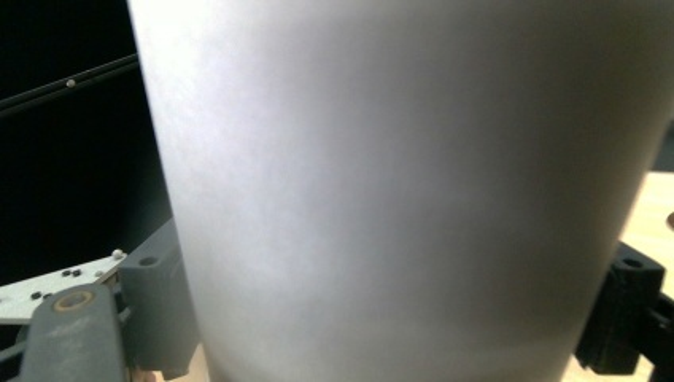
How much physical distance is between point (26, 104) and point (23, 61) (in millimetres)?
116

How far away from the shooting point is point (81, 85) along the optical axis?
3.441 feet

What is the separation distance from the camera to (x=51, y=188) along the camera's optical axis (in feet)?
3.376

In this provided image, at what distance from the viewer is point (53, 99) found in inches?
39.72

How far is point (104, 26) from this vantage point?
1.068 meters

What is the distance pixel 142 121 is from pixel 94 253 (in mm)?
462

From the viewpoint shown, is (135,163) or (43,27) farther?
(135,163)

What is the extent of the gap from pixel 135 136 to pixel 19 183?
13.26 inches

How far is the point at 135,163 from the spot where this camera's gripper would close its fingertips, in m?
1.281

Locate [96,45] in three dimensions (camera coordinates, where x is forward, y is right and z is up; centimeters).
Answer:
(106.2, -74.5, 45.0)

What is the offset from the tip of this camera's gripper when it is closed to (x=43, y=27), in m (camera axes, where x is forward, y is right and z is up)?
(0.859, -0.836, 0.466)

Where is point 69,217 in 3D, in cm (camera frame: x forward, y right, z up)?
(106.3, -82.9, -8.3)

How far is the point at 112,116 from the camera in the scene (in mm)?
1120

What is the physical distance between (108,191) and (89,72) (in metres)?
0.376

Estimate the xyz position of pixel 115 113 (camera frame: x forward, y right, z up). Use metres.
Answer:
(1.124, -0.724, 0.251)

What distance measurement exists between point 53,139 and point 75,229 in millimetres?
283

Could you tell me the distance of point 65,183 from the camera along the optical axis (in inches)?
41.43

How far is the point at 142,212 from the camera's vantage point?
1.204 m

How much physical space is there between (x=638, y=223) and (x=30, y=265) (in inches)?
54.50

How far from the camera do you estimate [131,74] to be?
1140 mm

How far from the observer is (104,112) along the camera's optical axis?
110.3 centimetres
